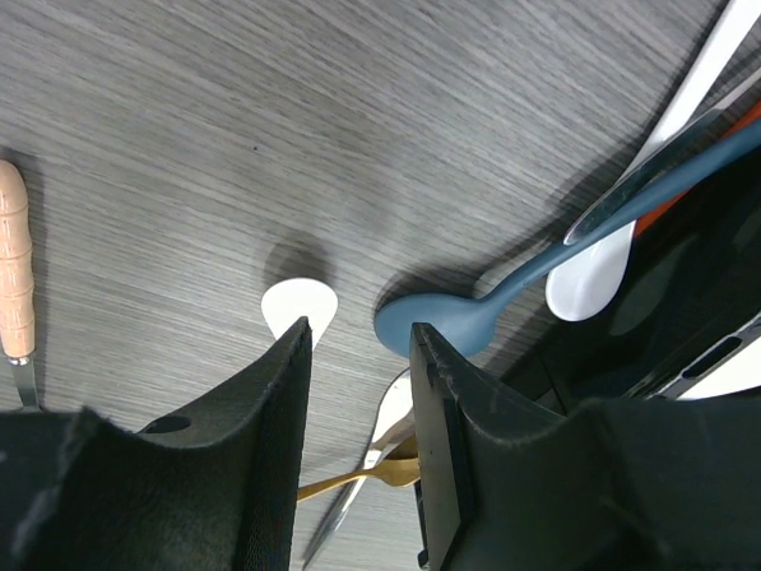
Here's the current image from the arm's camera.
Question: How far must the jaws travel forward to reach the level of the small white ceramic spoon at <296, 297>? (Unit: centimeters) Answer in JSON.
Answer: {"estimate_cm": 1.4}

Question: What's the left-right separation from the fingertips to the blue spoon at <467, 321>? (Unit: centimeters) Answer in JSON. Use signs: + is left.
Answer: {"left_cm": -3.5}

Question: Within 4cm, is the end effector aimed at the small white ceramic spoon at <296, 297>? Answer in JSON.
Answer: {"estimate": true}

